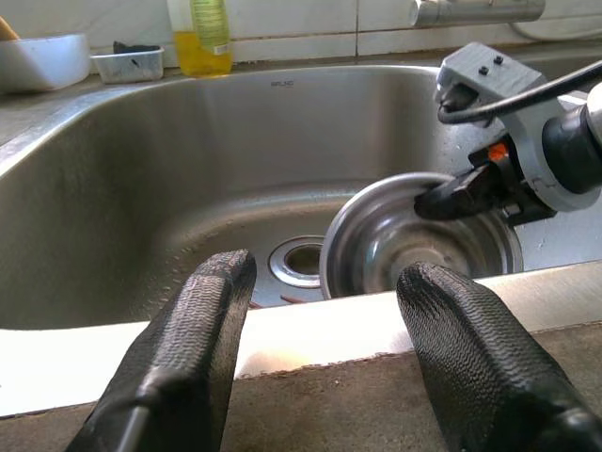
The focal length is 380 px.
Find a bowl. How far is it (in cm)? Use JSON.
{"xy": [377, 235], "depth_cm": 27.8}
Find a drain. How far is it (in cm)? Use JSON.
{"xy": [295, 259], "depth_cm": 49.8}
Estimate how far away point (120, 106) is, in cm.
40.9
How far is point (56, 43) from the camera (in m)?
0.417
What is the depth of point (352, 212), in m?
0.274
